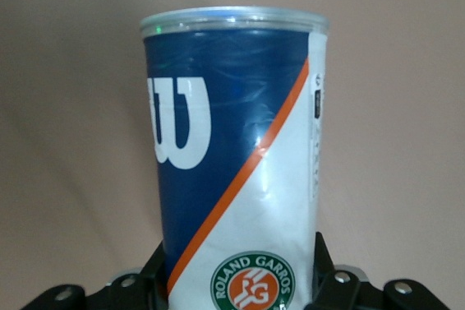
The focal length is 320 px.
**Question:** How far does the tennis can located at <234, 163> sit from the gripper fingertips? No need to be exact. Spell it out.
**Answer:** seventy-nine millimetres

